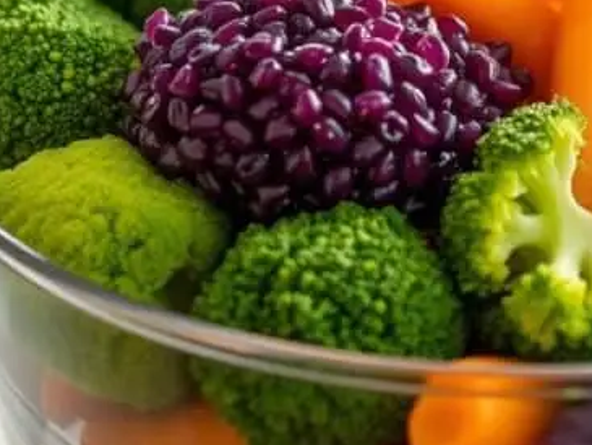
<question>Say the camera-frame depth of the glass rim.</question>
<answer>about 41.7 cm</answer>
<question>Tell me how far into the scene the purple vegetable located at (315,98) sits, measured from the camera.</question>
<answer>about 48.6 cm</answer>
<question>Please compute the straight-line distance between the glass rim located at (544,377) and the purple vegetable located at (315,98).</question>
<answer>about 9.1 cm</answer>
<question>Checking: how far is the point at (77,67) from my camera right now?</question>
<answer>about 53.5 cm</answer>
